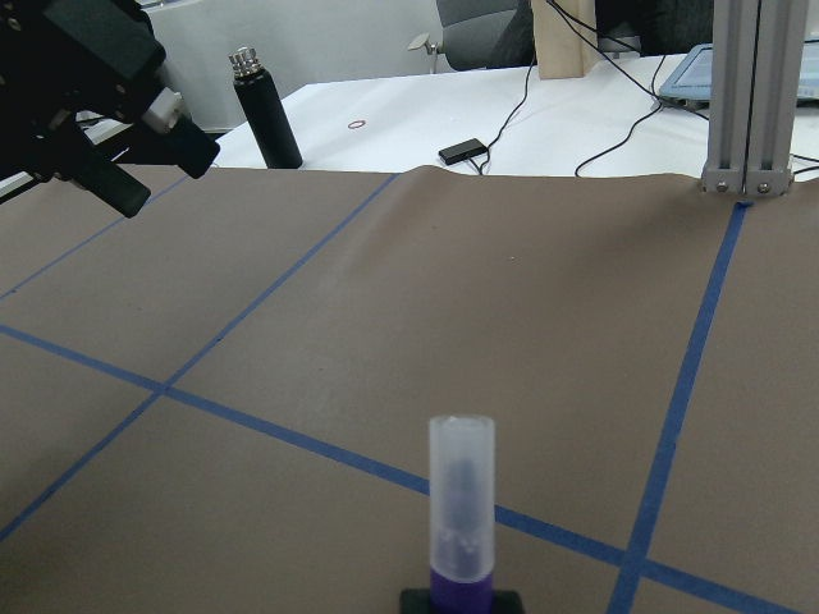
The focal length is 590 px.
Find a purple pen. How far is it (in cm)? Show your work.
Pixel: (462, 440)
Edges: (430, 514), (493, 514)
Size in the image = 493 − 430 = 63 px
Physical size ≈ 1.7 cm
Depth = focal length × physical size / size in the image = 590 × 1.7 / 63 = 15.9 cm
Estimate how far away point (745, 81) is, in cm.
46.7
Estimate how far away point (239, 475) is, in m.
0.416
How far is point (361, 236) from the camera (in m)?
0.646
